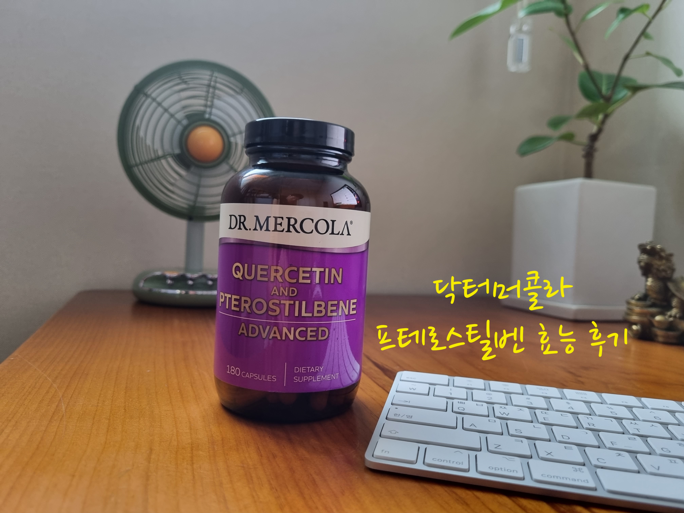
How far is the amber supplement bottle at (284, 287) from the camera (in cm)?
26.5
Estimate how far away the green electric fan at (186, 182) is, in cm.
60.2
